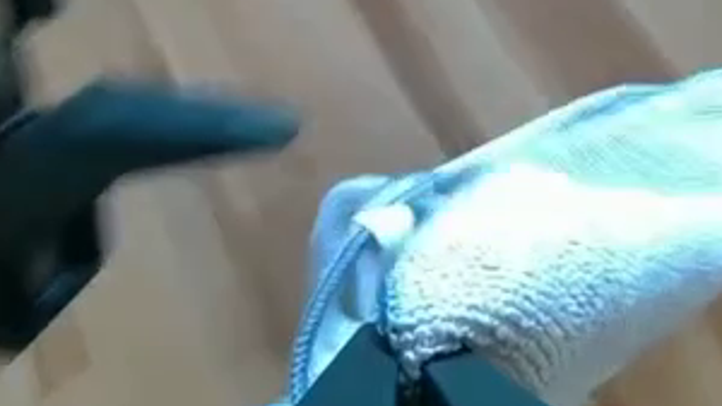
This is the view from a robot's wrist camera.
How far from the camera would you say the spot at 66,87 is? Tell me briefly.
Looks like 387 millimeters.
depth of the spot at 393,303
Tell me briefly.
Around 100 millimeters.
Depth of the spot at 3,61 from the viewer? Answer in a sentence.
I'd say 178 millimeters.
